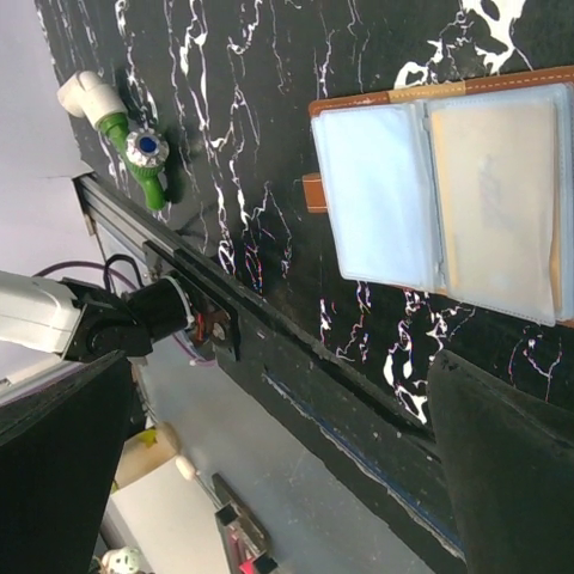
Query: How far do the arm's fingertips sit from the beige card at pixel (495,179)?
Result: roughly 12.4 cm
